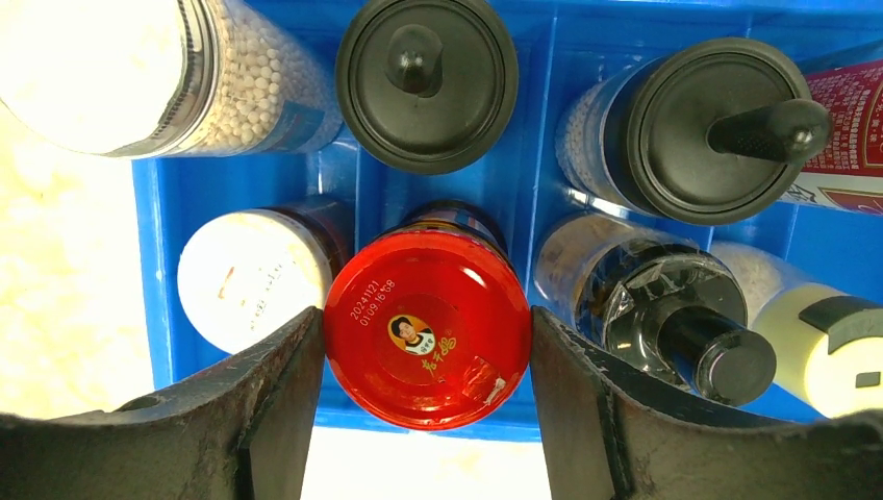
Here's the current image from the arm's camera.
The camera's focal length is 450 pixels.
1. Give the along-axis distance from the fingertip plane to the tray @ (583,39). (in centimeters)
13.4 centimetres
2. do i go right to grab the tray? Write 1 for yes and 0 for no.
1
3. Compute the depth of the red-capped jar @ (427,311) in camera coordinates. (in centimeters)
12.7 centimetres
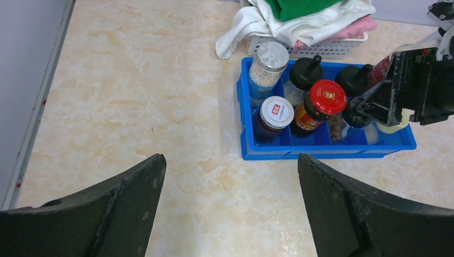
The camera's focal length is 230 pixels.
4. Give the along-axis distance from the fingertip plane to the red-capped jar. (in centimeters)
20.1 centimetres
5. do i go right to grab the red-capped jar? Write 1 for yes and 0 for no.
1
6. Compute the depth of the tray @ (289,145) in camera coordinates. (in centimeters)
45.6 centimetres
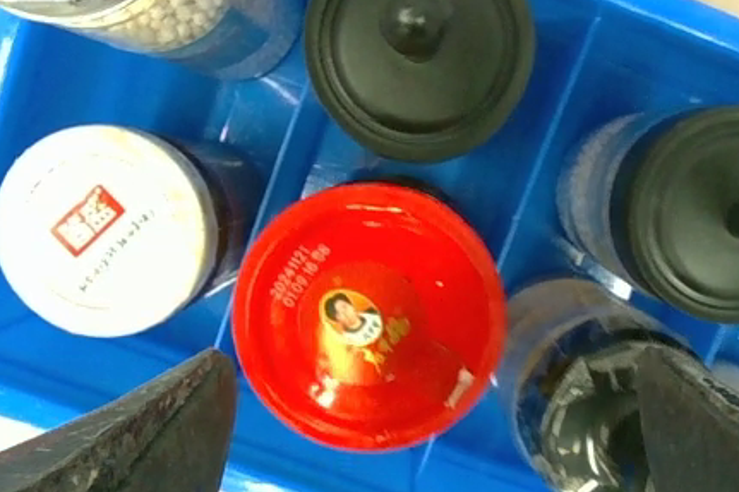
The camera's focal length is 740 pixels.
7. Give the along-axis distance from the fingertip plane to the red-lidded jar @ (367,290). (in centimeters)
2.8 centimetres
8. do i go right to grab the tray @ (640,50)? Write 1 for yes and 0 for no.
1
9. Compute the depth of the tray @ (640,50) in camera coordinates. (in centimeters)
26.0 centimetres
